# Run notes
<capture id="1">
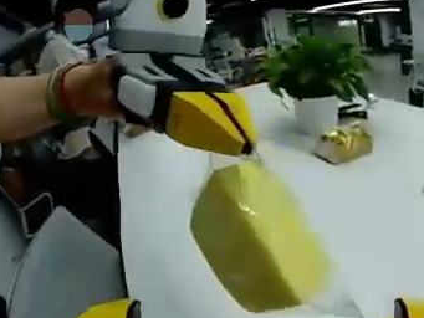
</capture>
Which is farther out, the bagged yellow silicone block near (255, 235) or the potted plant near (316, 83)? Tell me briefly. The potted plant is more distant.
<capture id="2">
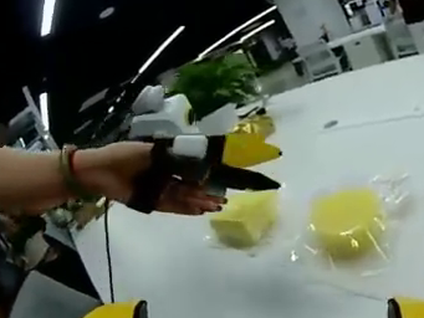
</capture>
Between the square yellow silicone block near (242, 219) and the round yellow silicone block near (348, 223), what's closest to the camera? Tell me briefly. That would be the round yellow silicone block.
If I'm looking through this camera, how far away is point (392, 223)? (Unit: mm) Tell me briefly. It's about 230 millimetres away.
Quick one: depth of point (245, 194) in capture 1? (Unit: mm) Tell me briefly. Roughly 138 millimetres from the viewpoint.
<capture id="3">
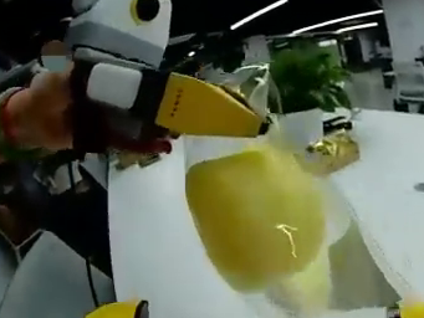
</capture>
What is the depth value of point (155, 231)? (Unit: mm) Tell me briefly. Close to 604 millimetres.
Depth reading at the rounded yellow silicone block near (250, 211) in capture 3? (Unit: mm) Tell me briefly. It's 116 millimetres away.
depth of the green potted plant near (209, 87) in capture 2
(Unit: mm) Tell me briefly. That's 863 millimetres.
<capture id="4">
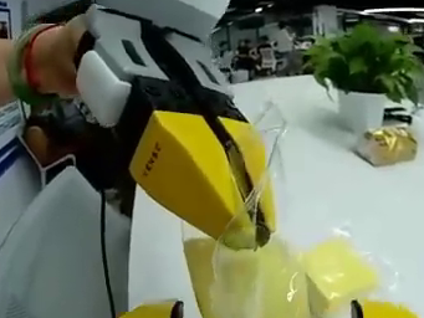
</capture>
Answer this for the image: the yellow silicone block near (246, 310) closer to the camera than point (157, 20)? Yep
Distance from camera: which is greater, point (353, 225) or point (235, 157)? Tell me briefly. Looks like point (353, 225).
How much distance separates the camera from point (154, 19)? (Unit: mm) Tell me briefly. About 133 millimetres.
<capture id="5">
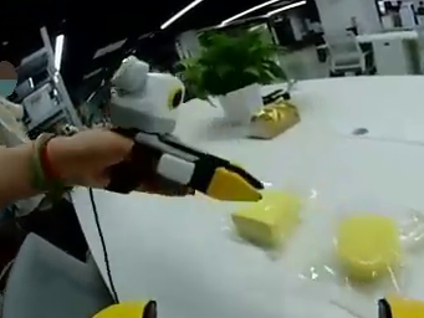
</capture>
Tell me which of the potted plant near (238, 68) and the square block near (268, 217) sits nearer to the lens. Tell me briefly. The square block is in front.
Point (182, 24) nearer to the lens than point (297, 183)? Nope
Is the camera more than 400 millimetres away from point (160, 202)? Yep
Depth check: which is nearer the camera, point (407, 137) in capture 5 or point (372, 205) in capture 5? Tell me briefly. Point (372, 205) in capture 5, it seems.
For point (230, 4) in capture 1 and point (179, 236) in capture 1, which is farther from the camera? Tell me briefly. Point (230, 4) in capture 1 is deeper.
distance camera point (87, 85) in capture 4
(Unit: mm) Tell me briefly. It's about 99 millimetres away.
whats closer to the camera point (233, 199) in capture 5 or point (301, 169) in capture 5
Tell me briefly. Point (233, 199) in capture 5 is the nearer one.
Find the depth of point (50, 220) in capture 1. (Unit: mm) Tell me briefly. 392 millimetres from the camera.
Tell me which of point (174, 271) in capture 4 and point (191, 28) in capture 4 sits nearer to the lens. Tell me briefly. Should be point (191, 28) in capture 4.
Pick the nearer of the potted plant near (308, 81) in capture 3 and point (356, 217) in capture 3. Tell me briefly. Looks like point (356, 217) in capture 3.
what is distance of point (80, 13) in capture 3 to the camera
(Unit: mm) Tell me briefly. Approximately 164 millimetres.
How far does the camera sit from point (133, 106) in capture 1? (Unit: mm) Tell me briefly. Close to 163 millimetres.
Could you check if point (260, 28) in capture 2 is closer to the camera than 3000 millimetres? Nope
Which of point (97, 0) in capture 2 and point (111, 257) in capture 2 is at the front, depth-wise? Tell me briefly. I'd say point (111, 257) in capture 2.
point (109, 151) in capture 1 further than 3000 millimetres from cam Nope
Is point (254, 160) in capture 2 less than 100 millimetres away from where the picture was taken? Nope
